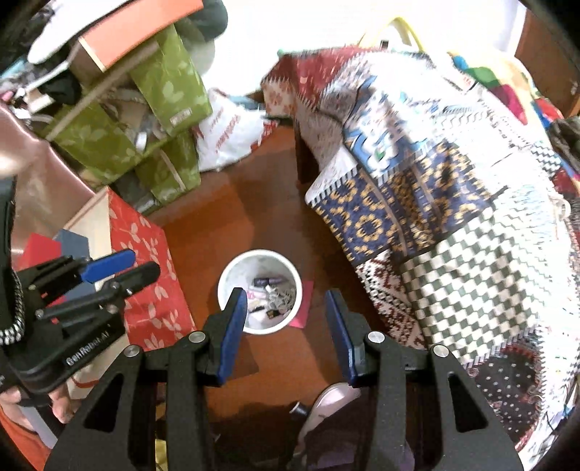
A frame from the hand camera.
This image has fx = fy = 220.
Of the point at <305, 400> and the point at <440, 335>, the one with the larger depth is the point at <305, 400>.
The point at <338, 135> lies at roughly 13.1 inches from the camera.
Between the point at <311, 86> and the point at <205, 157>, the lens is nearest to the point at <311, 86>.
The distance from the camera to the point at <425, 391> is 2.1 inches.
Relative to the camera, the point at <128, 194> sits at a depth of 27.8 inches.
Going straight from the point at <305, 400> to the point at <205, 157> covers 35.9 inches.
